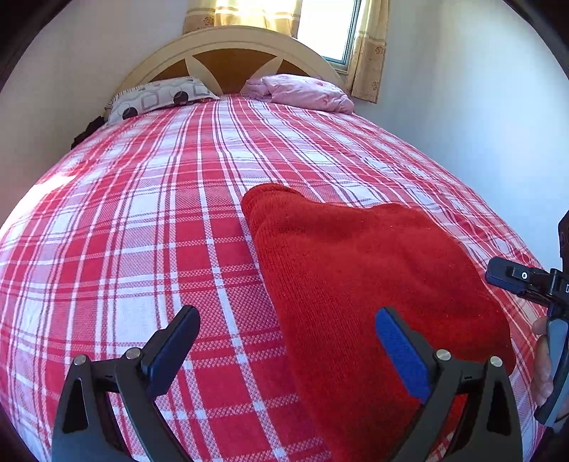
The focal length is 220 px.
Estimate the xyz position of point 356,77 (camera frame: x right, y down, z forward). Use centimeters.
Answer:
(53.7, -127.5, 124.4)

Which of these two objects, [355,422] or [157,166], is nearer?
[355,422]

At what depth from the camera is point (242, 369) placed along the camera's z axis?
13.6cm

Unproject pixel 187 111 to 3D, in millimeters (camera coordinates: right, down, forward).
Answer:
(-414, -561, 725)

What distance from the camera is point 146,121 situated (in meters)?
0.63

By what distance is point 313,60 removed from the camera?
1140 millimetres

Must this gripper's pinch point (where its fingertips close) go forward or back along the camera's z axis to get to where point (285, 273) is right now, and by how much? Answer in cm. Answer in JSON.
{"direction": "forward", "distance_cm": 2.8}

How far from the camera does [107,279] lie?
162 mm

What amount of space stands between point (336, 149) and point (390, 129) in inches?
69.12

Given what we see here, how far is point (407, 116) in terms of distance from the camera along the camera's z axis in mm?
1596

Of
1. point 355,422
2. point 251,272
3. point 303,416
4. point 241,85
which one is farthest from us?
point 241,85

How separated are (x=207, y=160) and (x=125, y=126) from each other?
630 millimetres

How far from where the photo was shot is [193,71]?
1007mm

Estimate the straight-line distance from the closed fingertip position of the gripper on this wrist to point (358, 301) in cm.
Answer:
5.0

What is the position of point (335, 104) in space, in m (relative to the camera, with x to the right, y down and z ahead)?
(0.278, -0.801, 1.040)

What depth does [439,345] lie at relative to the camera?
0.12 metres

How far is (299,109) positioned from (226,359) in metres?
1.03

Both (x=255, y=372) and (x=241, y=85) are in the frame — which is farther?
(x=241, y=85)

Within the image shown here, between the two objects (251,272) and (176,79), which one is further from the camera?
(176,79)

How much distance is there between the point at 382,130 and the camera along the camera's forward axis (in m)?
0.94

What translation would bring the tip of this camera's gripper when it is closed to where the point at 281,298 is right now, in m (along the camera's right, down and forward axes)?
(-0.003, 0.003, 0.018)

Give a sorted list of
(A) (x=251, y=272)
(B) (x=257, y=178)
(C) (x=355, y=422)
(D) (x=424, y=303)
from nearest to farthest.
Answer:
(C) (x=355, y=422)
(D) (x=424, y=303)
(A) (x=251, y=272)
(B) (x=257, y=178)

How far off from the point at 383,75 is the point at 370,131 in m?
1.18

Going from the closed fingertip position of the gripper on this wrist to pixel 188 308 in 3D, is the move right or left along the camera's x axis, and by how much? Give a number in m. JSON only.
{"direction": "left", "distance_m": 0.050}

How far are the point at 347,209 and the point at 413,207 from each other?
20.9cm

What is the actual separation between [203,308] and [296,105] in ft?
3.58

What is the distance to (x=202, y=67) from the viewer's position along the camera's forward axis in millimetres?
1004
